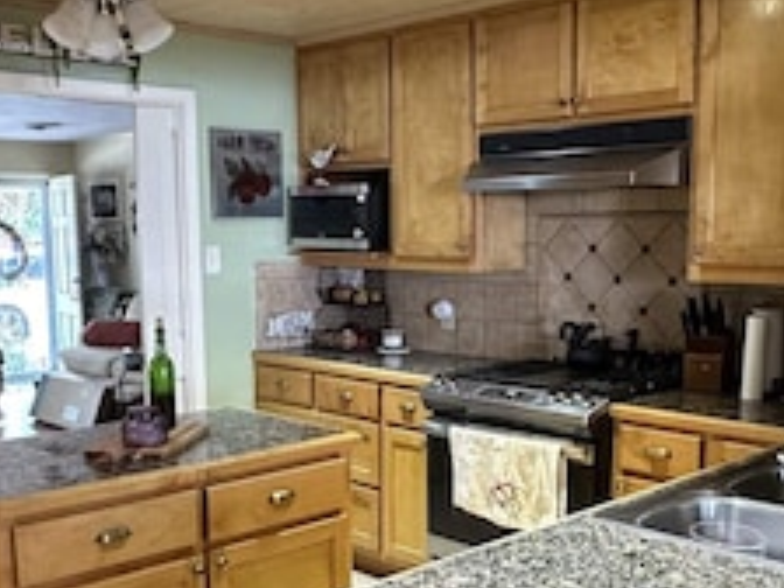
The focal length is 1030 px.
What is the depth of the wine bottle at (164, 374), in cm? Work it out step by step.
Endpoints: (162, 319), (162, 427)
Actual span ≈ 28.6 cm
Apparent span = 427 - 319 = 108 px
Distance = focal length · actual span / apparent span = 1030 · 28.6 / 108 = 272.8 cm
